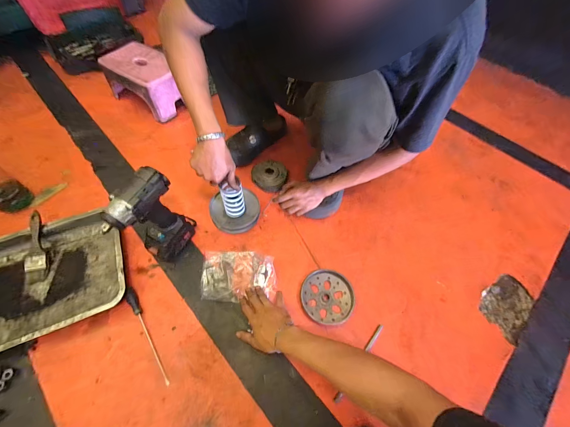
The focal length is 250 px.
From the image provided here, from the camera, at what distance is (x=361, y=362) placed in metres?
0.39

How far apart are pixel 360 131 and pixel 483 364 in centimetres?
61.9

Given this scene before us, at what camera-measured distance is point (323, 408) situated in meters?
0.53

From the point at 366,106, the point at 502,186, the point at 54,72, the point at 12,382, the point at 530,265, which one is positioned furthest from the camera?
the point at 54,72

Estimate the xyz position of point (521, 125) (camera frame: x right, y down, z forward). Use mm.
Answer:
(1134, -425, 1181)

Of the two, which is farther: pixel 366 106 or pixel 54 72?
pixel 54 72

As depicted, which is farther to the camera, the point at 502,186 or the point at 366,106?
the point at 502,186

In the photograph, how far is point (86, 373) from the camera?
538mm

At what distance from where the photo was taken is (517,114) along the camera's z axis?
1178mm

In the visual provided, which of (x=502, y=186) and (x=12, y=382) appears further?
(x=502, y=186)

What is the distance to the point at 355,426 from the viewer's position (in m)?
0.50

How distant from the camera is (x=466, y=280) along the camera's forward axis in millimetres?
688

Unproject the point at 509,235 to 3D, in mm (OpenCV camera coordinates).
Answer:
(696, 68, 764)

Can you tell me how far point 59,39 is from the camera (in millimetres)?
1163

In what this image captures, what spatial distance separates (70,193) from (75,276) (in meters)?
0.28

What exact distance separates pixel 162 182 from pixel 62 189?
48.0cm

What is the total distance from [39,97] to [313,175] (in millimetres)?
1267

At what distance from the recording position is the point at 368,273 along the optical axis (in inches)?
26.69

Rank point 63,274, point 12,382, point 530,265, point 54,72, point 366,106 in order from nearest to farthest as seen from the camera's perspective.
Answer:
point 366,106 → point 12,382 → point 63,274 → point 530,265 → point 54,72

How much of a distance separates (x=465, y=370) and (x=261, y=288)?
1.667ft

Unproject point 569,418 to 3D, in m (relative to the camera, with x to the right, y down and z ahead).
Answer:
(0.621, 0.447, 0.537)

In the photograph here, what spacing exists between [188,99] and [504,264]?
0.96 meters

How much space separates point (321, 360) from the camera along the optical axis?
0.43m
